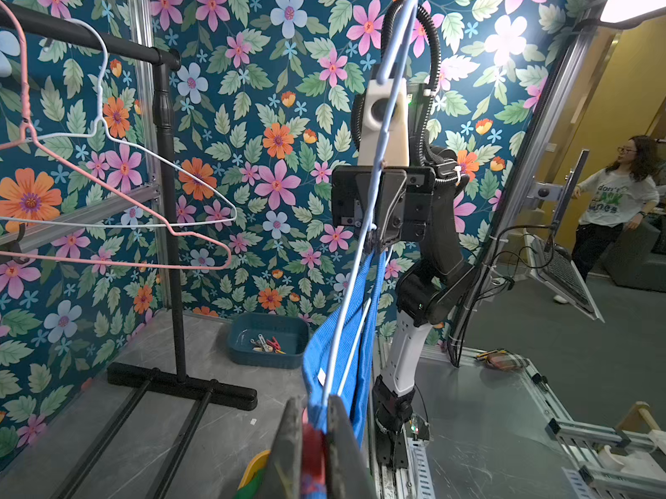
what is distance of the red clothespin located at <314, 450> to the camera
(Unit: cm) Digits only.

6.9

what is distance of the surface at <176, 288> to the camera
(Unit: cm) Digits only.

59.8

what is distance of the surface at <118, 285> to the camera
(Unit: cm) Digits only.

78.1

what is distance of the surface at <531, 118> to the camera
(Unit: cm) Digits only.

75.4

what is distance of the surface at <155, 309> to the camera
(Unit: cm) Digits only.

97.5

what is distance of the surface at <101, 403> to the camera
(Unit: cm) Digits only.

65.3

